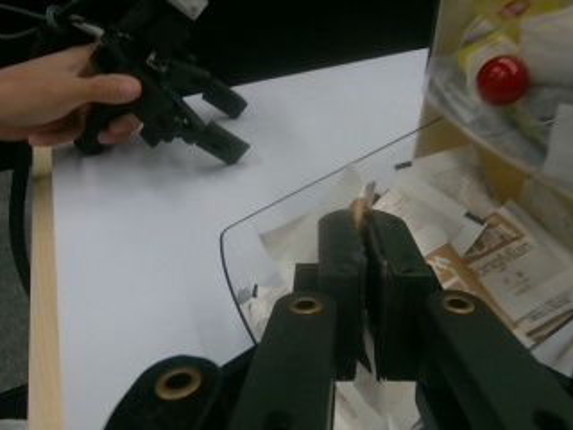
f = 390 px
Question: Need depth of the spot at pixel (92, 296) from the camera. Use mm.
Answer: I'd estimate 245 mm.

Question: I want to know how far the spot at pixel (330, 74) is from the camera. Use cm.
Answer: It's 47.1 cm away.

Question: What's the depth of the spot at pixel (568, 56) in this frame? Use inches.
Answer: That's 4.5 in.

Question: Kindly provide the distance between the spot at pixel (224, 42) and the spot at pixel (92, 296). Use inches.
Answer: They're about 14.4 in apart.

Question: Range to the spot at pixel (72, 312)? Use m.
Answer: I'd say 0.238 m.

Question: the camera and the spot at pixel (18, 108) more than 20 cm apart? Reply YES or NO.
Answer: YES

